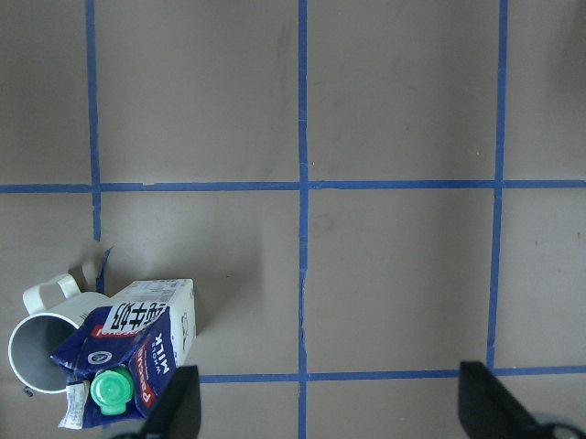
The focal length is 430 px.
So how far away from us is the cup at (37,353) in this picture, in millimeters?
450 mm
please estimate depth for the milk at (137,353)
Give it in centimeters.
33.9 cm
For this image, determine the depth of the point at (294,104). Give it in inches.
19.6 in
